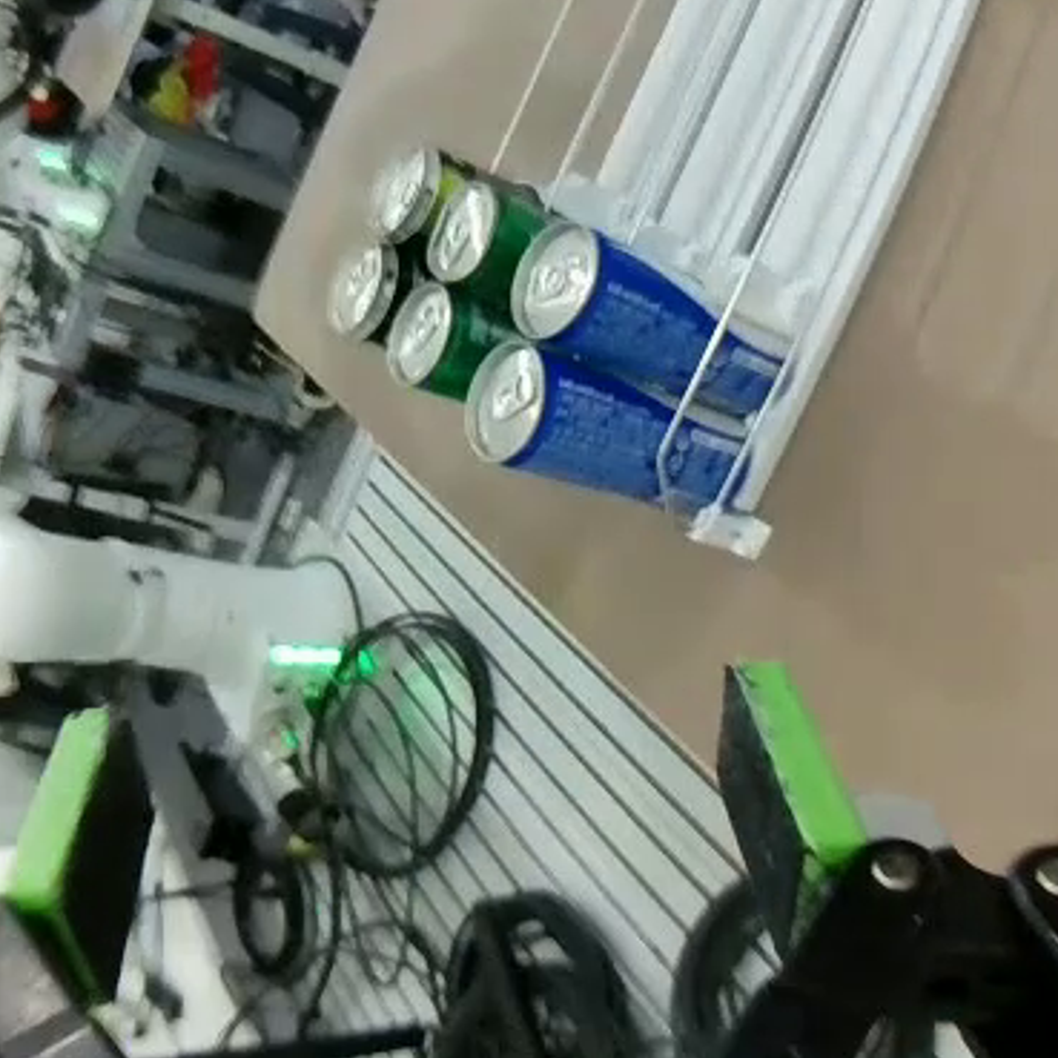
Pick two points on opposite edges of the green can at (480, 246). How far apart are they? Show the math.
True size ~ 5.4 cm
Opposite edges: (460, 294), (506, 189)
Size in pixels = sqrt((506 - 460)**2 + (294 - 189)**2) = 115 px
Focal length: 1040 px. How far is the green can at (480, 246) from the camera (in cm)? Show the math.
Distance = focal length * true size / size in pixels = 1040 * 5.4 / 115 = 48.8 cm
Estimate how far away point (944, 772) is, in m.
0.375
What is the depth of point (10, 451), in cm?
267.0
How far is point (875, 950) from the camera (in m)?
0.082
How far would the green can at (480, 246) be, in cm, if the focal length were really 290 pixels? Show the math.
Distance = focal length * true size / size in pixels = 290 * 5.4 / 115 = 13.6 cm
